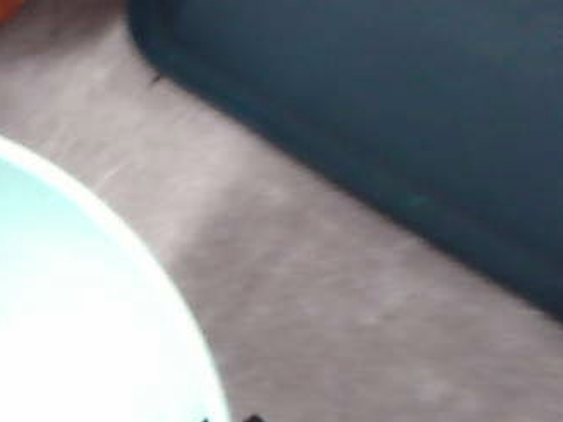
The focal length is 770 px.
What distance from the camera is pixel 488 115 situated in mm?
261

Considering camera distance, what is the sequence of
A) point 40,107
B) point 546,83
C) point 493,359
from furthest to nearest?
point 40,107 → point 546,83 → point 493,359

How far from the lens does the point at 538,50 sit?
0.870 feet

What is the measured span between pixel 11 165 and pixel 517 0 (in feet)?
0.671

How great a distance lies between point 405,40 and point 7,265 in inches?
6.70

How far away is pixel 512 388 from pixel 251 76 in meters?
0.135

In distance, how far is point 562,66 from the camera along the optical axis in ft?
0.862

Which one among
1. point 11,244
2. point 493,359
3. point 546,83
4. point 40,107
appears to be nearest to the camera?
point 11,244

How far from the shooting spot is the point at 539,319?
0.244m

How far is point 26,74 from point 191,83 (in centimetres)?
6.5

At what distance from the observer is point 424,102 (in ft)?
0.868

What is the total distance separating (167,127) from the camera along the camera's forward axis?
0.903 feet

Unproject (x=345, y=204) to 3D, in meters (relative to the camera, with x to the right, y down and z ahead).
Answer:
(0.021, -0.002, 0.260)

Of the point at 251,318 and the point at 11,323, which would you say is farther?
the point at 251,318

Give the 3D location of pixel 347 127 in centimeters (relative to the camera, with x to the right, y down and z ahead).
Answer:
(2.2, -2.8, 26.5)

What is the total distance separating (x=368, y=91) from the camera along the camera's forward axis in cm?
26.8

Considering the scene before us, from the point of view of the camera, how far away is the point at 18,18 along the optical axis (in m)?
0.294

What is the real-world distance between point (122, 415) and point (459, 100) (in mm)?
164

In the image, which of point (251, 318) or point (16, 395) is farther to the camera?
point (251, 318)

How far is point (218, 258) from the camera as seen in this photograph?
0.260m

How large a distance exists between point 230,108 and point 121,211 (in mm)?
52

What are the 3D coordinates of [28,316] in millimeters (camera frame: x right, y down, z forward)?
(-52, 22, 154)

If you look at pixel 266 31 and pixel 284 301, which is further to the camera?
pixel 266 31
